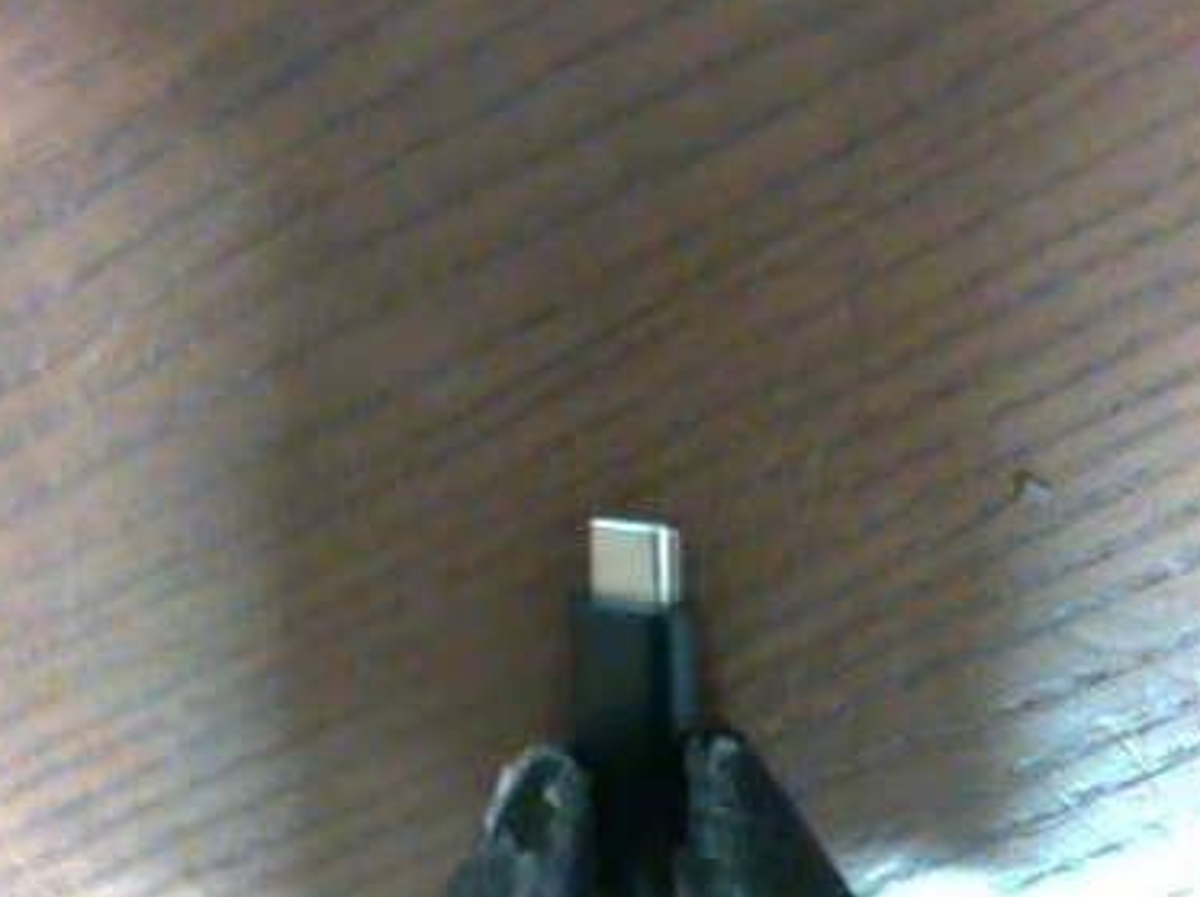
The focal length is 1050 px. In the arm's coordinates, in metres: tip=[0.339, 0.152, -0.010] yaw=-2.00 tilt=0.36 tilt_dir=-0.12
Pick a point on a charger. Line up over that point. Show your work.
Charger: at (635, 618)
Spot straight below the gripper: (614, 837)
Error right in the image ≈ 0.002 m
Error up in the image ≈ 0.020 m
Image right, in the arm's axes = (cos(yaw), sin(yaw)) = (cos(-2.00), sin(-2.00)) = (-0.416, -0.909)
Image up, in the arm's axes = (-sin(yaw), cos(yaw)) = (0.909, -0.416)
Move = error right × image right + error up × image up = 0.002 × (-0.416, -0.909) + 0.020 × (0.909, -0.416) = (0.017, -0.010) m
Target = tip + move = (0.339, 0.152) + (0.017, -0.010) = (0.356, 0.142) m
Distance to move = √(0.017² + (-0.010)²) = 0.01972 m
Lined up before moving (within 0.02 m)? 0.01972 < 0.02, so yes
